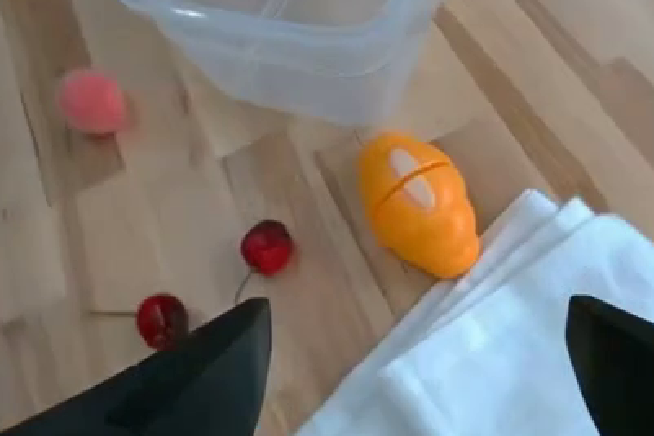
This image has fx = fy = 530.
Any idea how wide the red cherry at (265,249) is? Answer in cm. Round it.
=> 2 cm wide.
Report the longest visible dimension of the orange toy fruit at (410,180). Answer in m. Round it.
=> I make the orange toy fruit at (410,180) about 0.06 m.
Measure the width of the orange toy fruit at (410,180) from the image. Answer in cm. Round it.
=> Something like 4 cm.
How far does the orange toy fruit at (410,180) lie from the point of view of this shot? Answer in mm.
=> About 213 mm.
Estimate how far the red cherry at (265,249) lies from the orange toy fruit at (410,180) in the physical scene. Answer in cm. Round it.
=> Estimated: 7 cm.
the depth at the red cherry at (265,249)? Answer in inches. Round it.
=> About 9 in from the camera.
